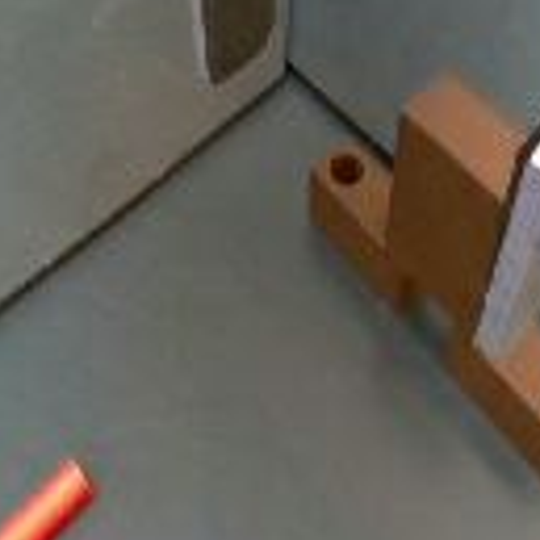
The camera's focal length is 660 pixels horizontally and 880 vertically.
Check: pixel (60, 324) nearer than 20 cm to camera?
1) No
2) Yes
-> 1)
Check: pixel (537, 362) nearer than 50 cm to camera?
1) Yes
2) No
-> 1)
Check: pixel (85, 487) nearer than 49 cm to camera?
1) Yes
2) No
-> 1)
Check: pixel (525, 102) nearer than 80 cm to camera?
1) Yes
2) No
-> 1)
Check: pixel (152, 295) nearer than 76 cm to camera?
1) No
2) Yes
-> 2)
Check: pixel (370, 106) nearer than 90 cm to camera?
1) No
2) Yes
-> 2)
